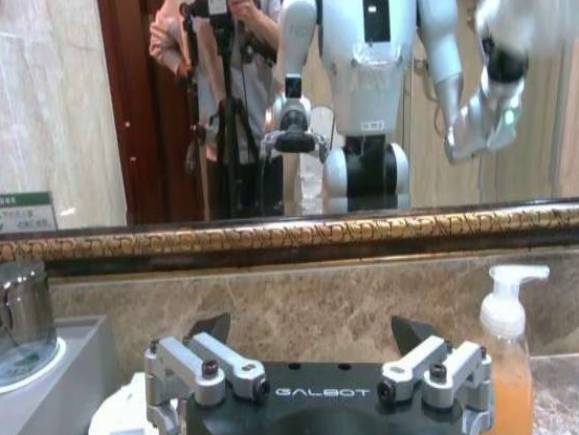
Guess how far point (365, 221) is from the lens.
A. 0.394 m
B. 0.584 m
A
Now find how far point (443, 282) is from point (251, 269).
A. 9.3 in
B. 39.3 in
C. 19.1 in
A
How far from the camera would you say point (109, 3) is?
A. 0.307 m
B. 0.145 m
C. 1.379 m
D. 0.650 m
C
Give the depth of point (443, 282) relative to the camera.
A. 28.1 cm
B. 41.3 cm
B
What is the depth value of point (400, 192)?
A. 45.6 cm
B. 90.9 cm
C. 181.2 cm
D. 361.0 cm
B
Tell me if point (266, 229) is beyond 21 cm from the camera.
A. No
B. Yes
B
